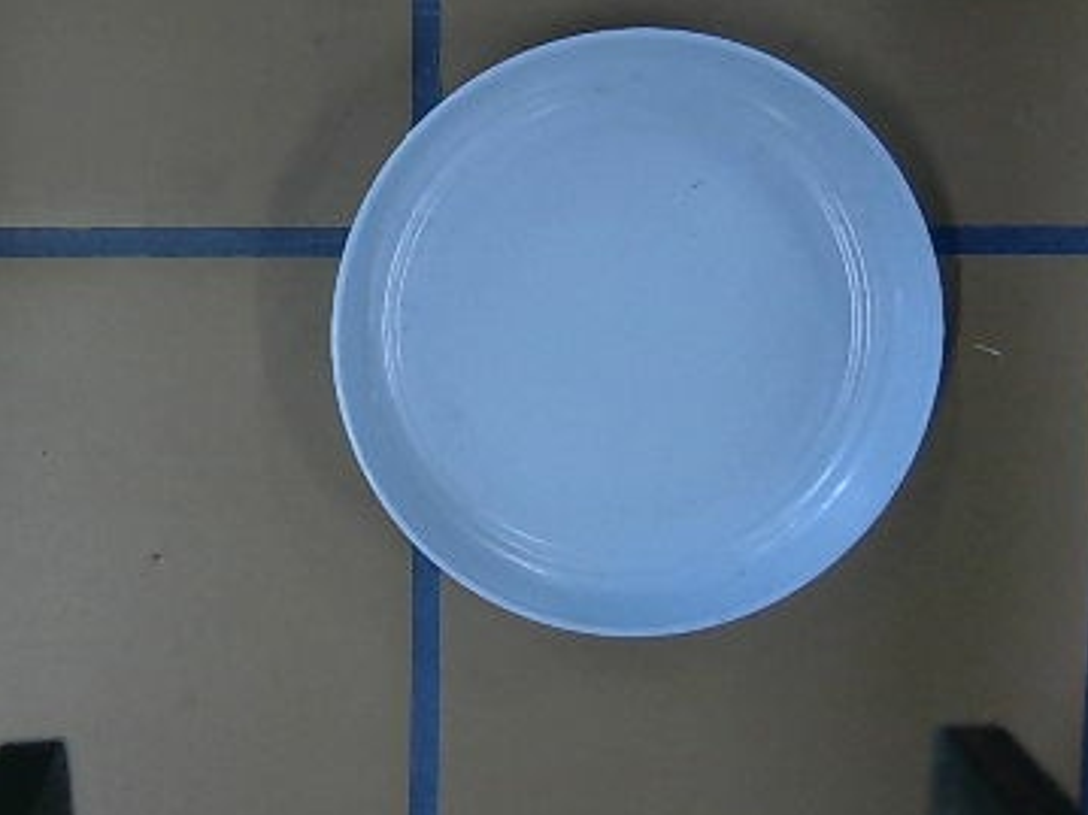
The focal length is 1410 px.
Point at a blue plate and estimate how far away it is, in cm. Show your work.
Location: (637, 328)
Edge pixels: (331, 333), (944, 333)
Apparent size = 944 - 331 = 613 px
Physical size ~ 20.4 cm
Depth = focal length * physical size / apparent size = 1410 * 20.4 / 613 = 46.9 cm
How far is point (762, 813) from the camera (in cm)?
50.2
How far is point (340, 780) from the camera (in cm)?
49.9
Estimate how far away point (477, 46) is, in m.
0.481
